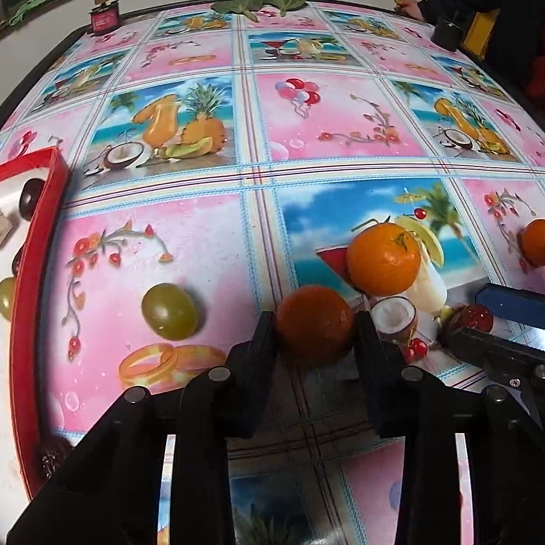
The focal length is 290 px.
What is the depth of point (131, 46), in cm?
27.1
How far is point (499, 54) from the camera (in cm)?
38.8
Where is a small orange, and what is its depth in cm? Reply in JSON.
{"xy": [384, 254], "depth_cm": 12.5}
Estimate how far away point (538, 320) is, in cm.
11.5
